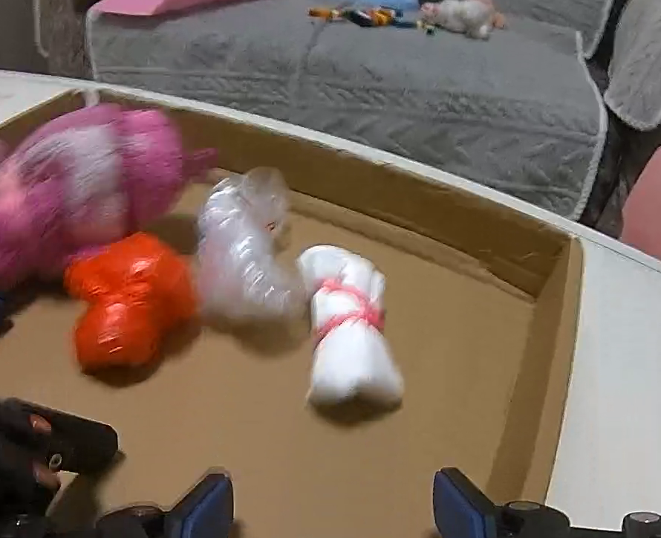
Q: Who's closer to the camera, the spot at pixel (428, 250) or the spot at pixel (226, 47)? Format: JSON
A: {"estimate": "spot at pixel (428, 250)"}
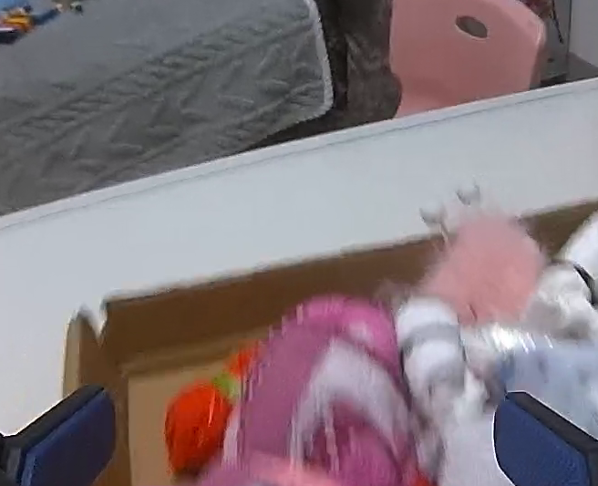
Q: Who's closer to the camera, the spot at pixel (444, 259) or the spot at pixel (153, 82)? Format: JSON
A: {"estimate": "spot at pixel (444, 259)"}
